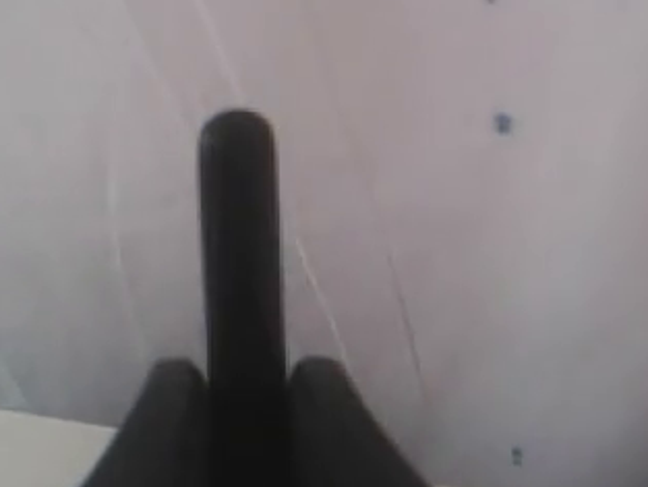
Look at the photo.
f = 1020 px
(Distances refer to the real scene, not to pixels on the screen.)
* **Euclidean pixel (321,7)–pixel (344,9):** 1.0 cm.
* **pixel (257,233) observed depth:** 10.5 cm.
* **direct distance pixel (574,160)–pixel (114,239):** 27.3 cm.
